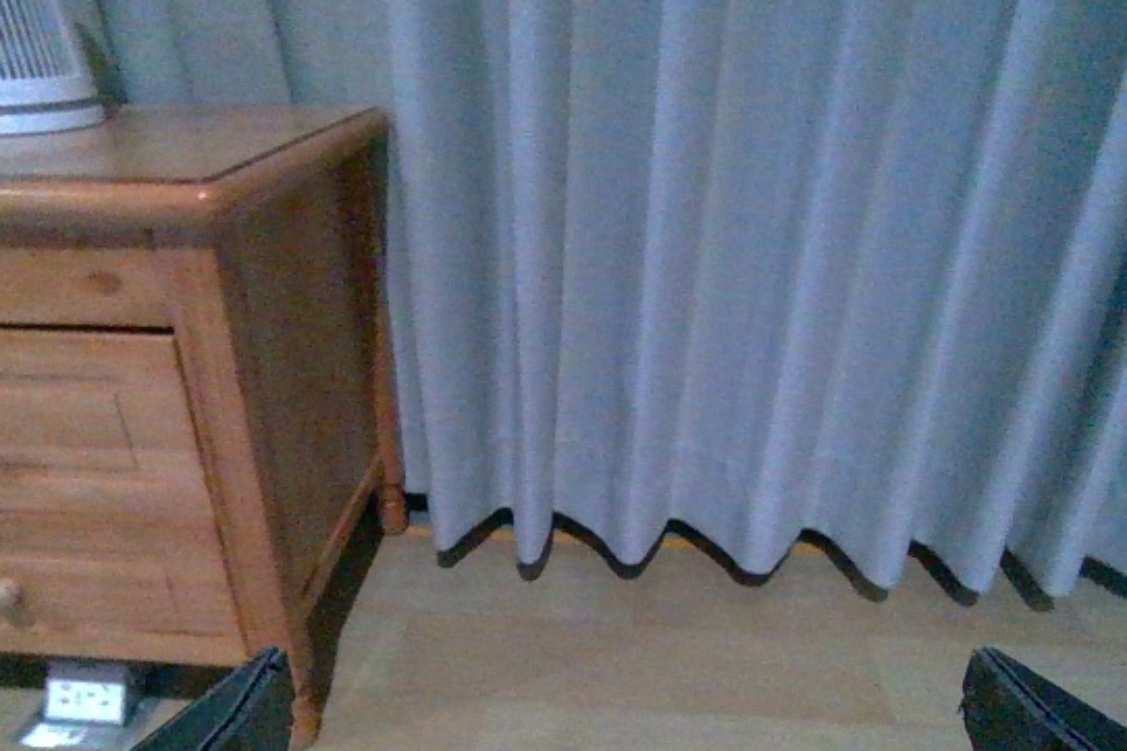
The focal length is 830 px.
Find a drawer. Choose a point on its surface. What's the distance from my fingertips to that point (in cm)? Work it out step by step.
Where the fingertips would meet: pixel (620, 680), depth ~ 10.0 cm
Drawer: pixel (44, 296), depth ~ 50.7 cm
Forward = object depth - fingertip depth = 50.7 - 10.0 = 40.7 cm
Right of the fingertips ~ -32.4 cm
Down from the fingertips ~ -14.5 cm
Total distance = sqrt(forward**2 + right**2 + down**2) = sqrt(40.7**2 + (-32.4)**2 + (-14.5)**2) = 54.0 cm
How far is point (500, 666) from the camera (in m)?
0.868
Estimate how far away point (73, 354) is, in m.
0.530
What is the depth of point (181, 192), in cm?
47.2
